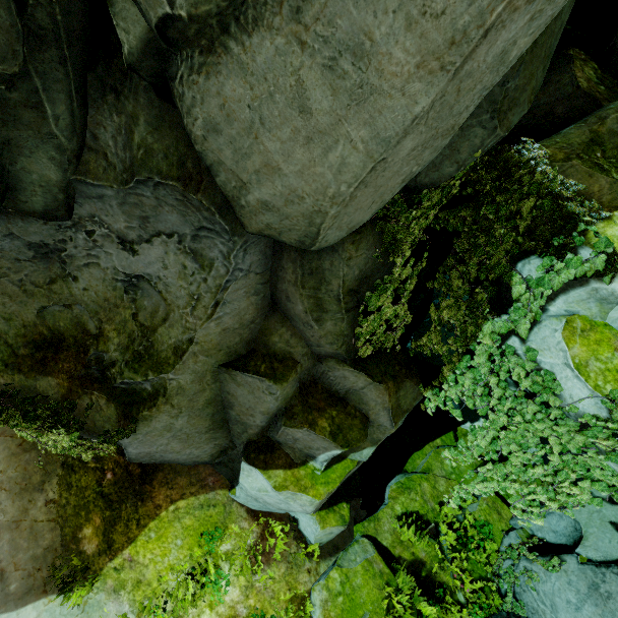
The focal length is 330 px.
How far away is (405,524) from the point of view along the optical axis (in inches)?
362

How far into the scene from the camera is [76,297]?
16.8ft

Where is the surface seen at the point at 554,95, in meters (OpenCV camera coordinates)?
(4.38, -3.81, 5.76)

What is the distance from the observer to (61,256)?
4.75 metres

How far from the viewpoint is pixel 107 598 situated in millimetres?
6952

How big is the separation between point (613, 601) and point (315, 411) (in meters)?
6.99

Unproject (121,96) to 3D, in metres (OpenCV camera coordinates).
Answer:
(-1.97, -2.24, 3.44)

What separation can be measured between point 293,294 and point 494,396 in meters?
3.50

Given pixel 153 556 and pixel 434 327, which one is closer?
pixel 434 327

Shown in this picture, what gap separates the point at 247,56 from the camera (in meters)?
2.56

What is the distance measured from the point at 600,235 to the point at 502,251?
1077mm

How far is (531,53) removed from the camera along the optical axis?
362cm

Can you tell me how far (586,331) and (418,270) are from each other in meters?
2.74

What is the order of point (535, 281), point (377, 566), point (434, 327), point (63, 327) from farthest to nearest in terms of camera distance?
point (377, 566) → point (434, 327) → point (63, 327) → point (535, 281)

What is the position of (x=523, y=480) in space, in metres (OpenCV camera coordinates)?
(3.48, 2.77, 5.23)

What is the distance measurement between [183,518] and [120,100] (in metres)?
7.67

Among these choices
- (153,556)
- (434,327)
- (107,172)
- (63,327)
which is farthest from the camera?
(153,556)

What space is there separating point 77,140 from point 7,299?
2788 millimetres

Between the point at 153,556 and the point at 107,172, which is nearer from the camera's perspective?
the point at 107,172

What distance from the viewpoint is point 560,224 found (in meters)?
4.30

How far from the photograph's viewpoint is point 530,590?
7.82 meters

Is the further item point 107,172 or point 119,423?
point 119,423

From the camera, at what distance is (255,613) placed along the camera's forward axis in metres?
6.98
